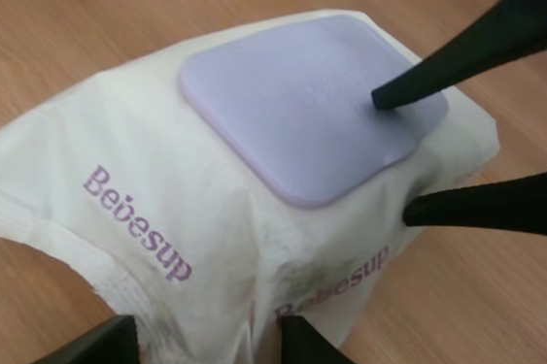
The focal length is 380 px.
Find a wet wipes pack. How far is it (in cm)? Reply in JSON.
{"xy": [126, 165], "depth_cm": 11.4}
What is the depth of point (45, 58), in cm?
20.4
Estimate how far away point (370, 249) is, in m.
0.129
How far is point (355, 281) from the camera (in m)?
0.144
